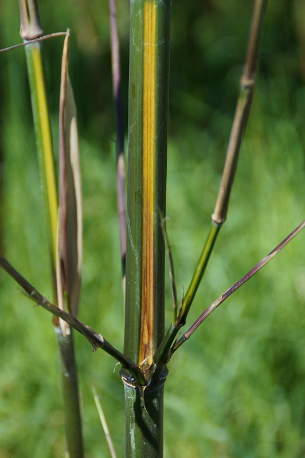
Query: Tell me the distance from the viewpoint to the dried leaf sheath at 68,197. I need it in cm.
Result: It's roughly 45.9 centimeters from the lens.
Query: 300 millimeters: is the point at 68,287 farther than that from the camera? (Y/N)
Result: Y
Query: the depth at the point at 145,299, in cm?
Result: The point at 145,299 sits about 42.1 centimeters away.
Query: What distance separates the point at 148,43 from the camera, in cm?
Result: I'd estimate 38.8 centimeters.
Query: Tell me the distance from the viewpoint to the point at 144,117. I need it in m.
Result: 0.398 meters.
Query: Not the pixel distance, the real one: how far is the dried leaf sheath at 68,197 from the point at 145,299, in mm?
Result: Roughly 79 millimeters.
